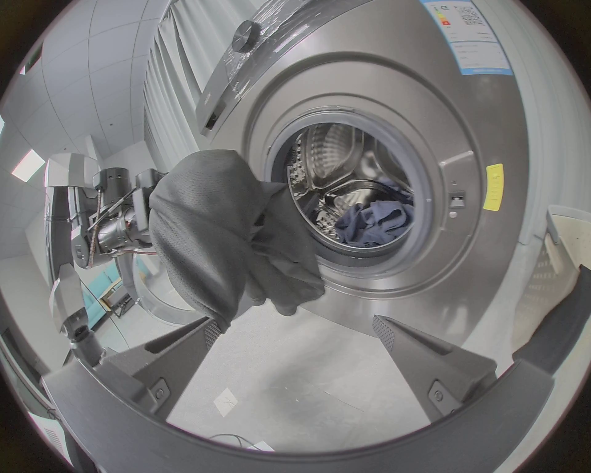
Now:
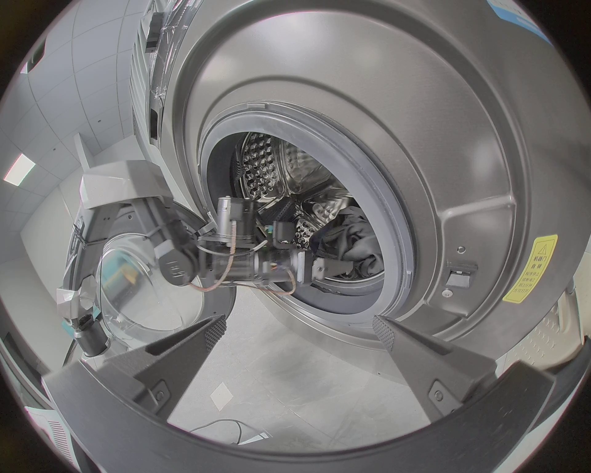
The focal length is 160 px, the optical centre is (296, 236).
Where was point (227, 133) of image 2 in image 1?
[314, 121]
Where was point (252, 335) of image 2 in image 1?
[274, 323]
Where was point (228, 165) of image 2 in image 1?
[286, 151]
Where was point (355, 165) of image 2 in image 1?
[398, 141]
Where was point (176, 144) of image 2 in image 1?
[243, 130]
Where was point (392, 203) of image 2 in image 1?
[416, 158]
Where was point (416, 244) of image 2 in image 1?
[430, 181]
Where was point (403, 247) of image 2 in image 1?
[424, 183]
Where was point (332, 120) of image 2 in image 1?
[387, 120]
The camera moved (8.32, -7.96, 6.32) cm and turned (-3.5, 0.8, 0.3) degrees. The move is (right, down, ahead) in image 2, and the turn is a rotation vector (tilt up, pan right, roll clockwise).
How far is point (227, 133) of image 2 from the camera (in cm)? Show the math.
Same point in image 1: (314, 121)
Lens distortion: too large to triangulate
Depth by eye: about 11.9 cm
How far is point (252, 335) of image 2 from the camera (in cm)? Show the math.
Same point in image 1: (274, 323)
Lens distortion: too large to triangulate
Depth by eye: about 61.6 cm
